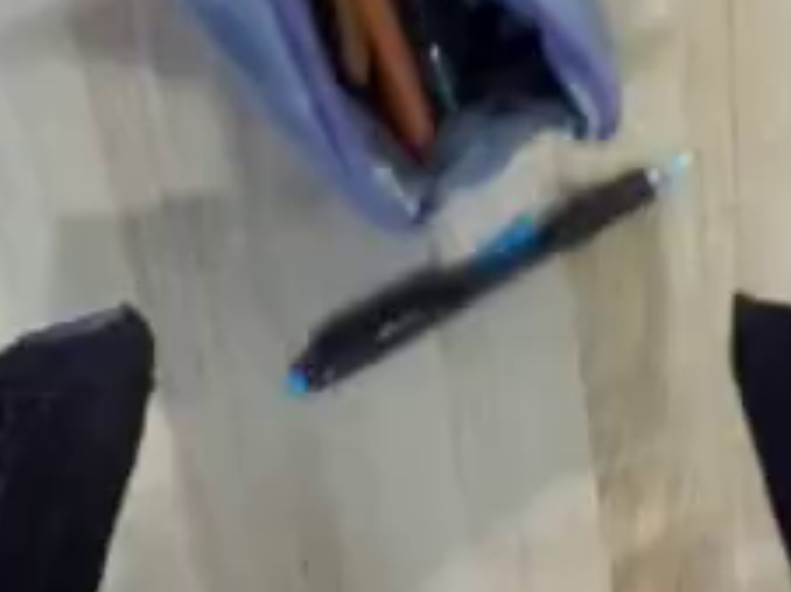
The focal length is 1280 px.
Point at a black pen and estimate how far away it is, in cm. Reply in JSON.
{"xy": [439, 288], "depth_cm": 40.6}
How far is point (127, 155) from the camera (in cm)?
38.5
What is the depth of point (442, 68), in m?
0.366
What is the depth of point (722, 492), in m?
0.449
